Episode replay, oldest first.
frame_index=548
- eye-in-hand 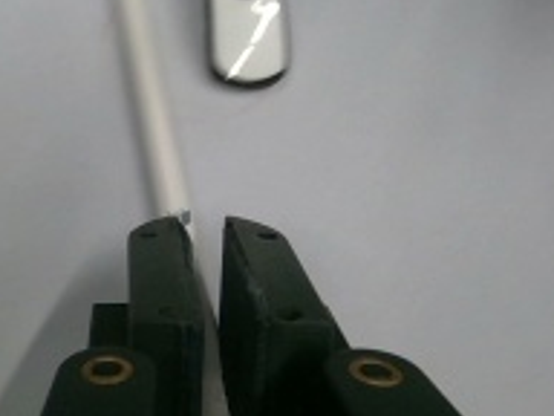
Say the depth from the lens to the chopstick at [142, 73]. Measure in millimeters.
Approximately 133 mm
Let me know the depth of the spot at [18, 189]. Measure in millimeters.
Approximately 115 mm
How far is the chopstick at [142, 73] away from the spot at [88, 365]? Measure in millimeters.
Approximately 83 mm
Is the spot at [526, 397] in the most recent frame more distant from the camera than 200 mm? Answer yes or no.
No
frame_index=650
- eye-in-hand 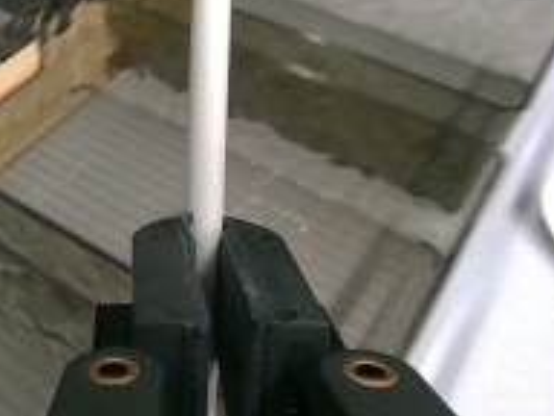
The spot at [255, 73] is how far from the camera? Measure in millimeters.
Approximately 346 mm
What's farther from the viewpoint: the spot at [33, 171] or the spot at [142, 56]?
The spot at [142, 56]
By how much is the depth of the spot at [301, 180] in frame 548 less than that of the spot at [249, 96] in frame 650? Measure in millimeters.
229 mm
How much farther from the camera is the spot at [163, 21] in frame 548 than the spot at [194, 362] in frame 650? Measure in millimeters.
64 mm
